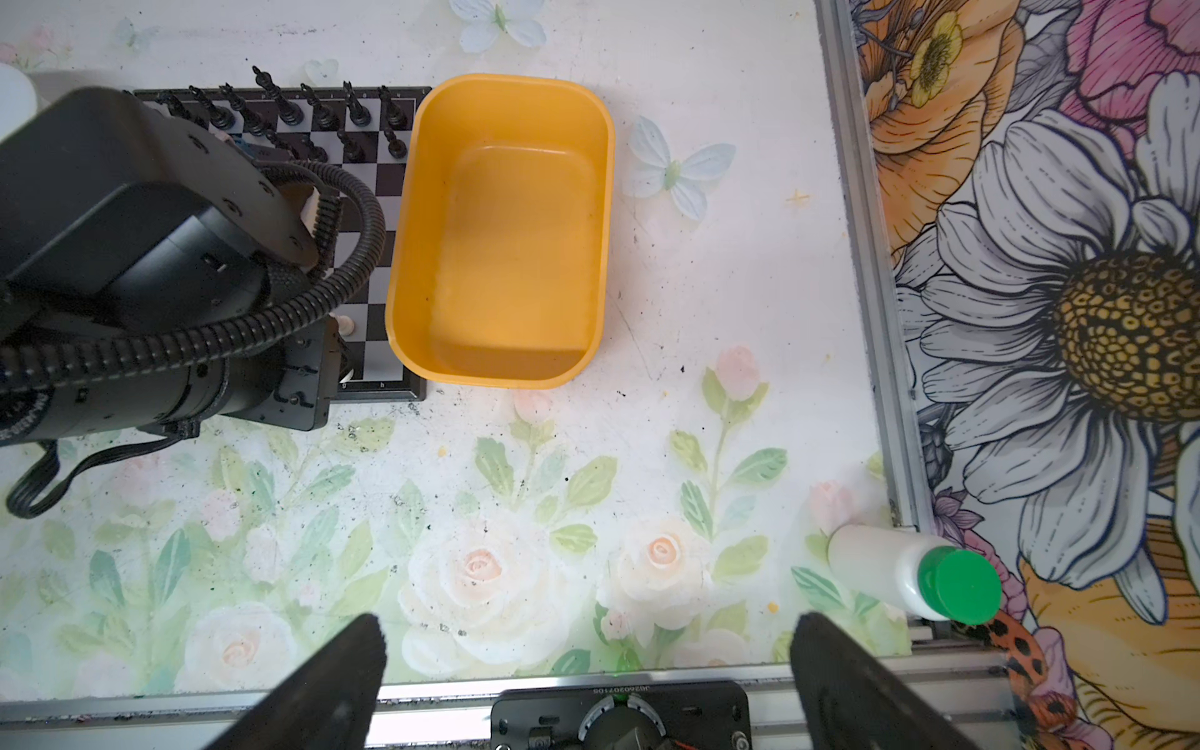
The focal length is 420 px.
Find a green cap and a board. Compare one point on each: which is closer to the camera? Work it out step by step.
Green cap: pixel (956, 574), depth ≈ 25.1 cm
Board: pixel (381, 379), depth ≈ 35.5 cm
Depths: 25.1 < 35.5
Closer to the camera: green cap
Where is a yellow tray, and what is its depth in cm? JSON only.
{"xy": [506, 204], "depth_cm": 39.7}
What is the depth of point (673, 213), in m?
0.41
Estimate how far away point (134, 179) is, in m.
0.12
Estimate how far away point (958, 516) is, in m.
0.38
